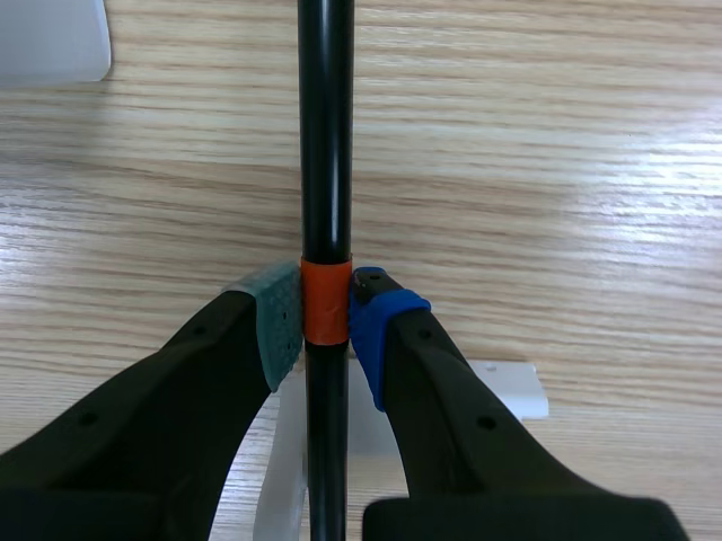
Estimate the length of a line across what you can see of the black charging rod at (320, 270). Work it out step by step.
Physical size ≈ 1.2 cm
Endpoints: (301, 270), (350, 270)
Apparent size = 350 - 301 = 49 px
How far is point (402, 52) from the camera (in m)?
0.115
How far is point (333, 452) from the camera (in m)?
0.124
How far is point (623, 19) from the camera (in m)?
0.111
